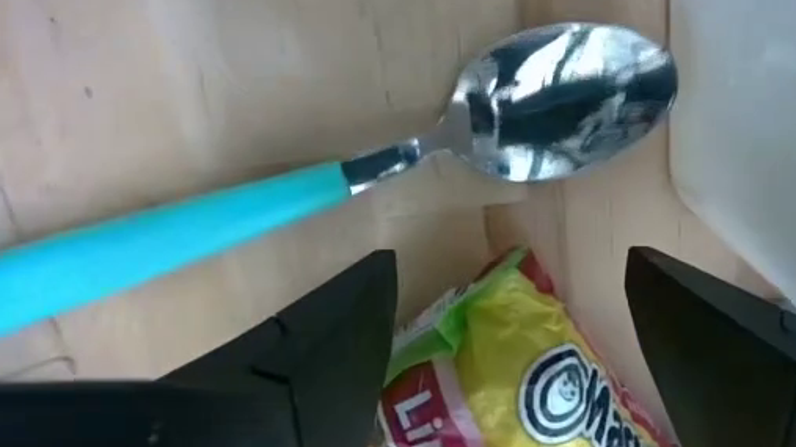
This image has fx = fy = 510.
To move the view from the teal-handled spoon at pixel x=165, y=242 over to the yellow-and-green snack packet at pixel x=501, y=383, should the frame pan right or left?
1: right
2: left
1

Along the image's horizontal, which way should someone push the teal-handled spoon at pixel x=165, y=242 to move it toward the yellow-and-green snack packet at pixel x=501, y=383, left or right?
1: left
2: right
2

